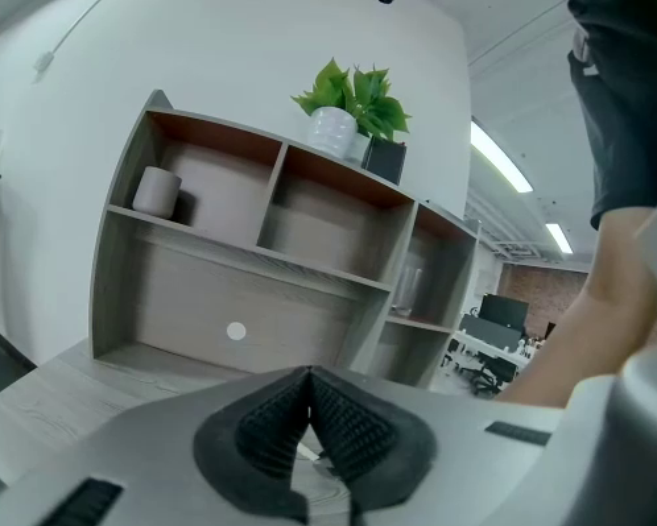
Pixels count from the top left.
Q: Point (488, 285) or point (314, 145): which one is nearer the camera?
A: Point (314, 145).
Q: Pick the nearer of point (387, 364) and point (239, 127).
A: Point (239, 127).
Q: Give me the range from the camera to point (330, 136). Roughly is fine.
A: Roughly 36 cm.
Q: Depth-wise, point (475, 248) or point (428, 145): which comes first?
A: Point (475, 248).
